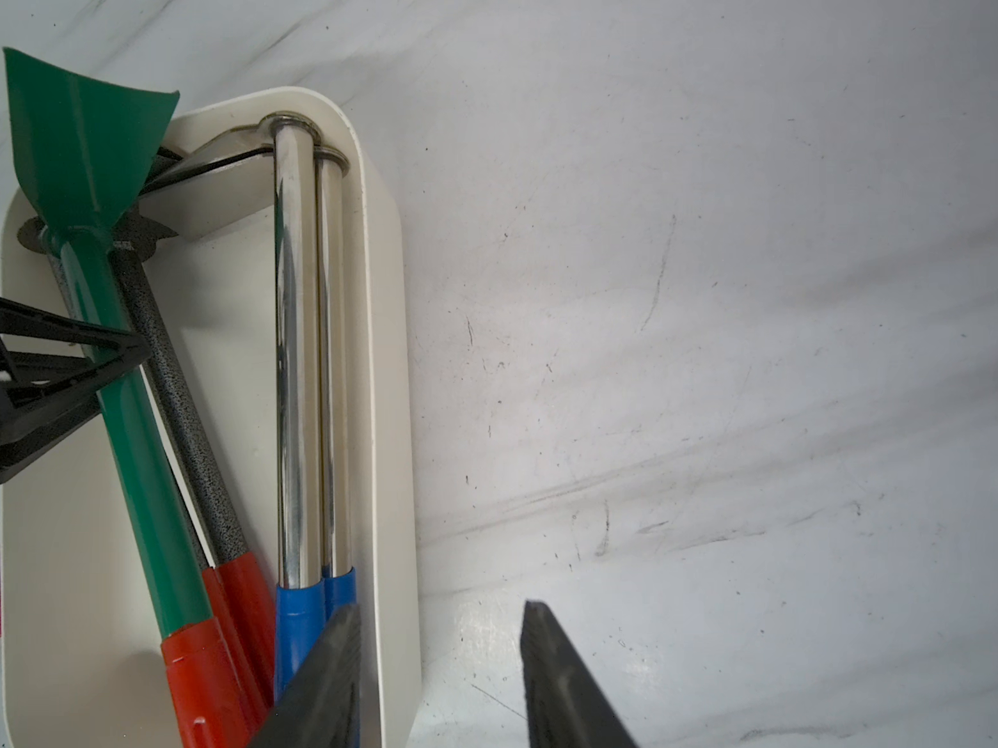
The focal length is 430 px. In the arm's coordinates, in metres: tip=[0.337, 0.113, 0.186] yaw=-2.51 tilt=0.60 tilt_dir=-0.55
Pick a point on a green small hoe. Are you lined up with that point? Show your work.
Green small hoe: at (129, 438)
Spot straight below the gripper: (516, 499)
Gap right in the image ≈ -0.188 m
Gap up in the image ≈ 0.034 m
Image right, in the arm's axes = (cos(yaw), sin(yaw)) = (cos(-2.51), sin(-2.51)) = (-0.807, -0.590)
Image up, in the arm's axes = (-sin(yaw), cos(yaw)) = (0.590, -0.807)
Move = gap right · image right + gap up · image up = -0.188 · (-0.807, -0.590) + 0.034 · (0.590, -0.807) = (0.172, 0.083) m
Goal = tip + move = (0.337, 0.113) + (0.172, 0.083) = (0.509, 0.196) m
Distance to move = √(0.172² + 0.083²) = 0.191 m
Lined up (within 0.02 m)? 0.191 ≥ 0.02, so no
